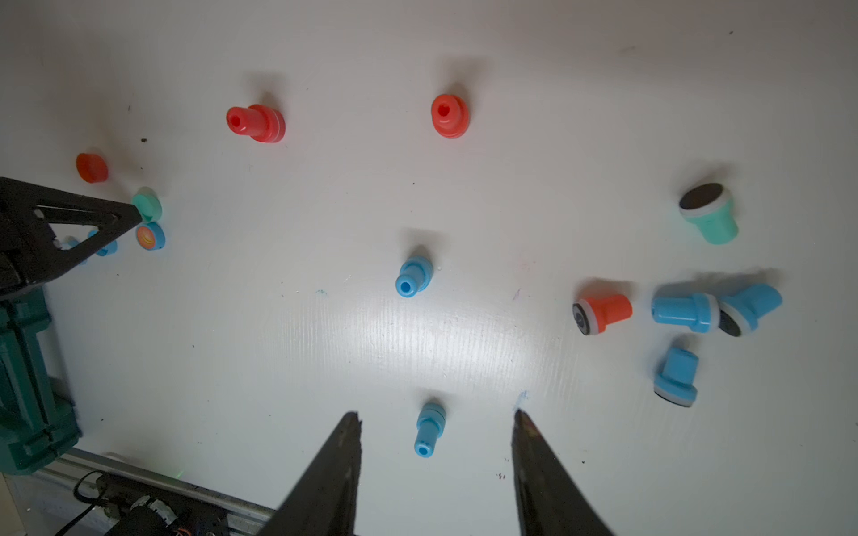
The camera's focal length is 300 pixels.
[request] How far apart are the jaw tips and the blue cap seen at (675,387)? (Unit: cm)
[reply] 21.9 cm, roughly.
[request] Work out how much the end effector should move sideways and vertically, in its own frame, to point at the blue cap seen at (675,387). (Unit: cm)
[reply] Move 17.5 cm right and 8.7 cm down.
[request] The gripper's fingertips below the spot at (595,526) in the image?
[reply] No.
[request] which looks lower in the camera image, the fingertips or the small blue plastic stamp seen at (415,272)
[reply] The fingertips are lower in the camera image.
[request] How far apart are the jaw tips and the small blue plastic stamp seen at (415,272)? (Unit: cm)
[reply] 14.6 cm, roughly.
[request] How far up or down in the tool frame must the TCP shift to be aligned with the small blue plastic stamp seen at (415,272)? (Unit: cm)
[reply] The gripper should go 2.2 cm down.
